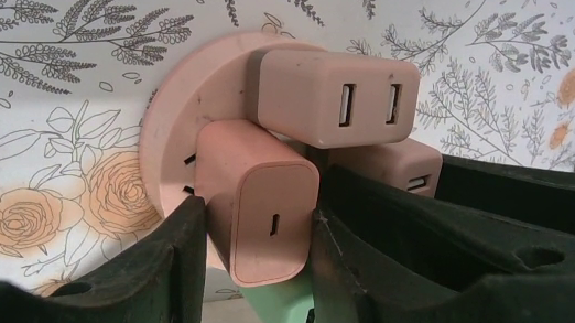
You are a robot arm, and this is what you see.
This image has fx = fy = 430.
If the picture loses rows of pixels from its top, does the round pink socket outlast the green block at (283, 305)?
No.
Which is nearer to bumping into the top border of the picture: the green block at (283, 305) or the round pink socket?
The round pink socket.
